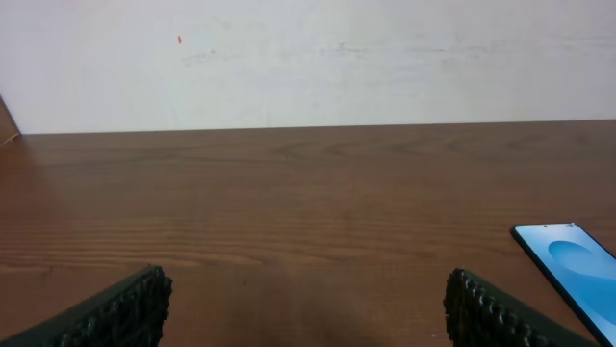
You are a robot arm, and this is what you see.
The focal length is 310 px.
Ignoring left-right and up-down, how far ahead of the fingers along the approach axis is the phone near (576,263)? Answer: Approx. 16.1 centimetres
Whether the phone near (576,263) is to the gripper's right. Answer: Yep
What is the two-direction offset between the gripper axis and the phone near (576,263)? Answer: Right by 25.8 centimetres, down by 13.8 centimetres
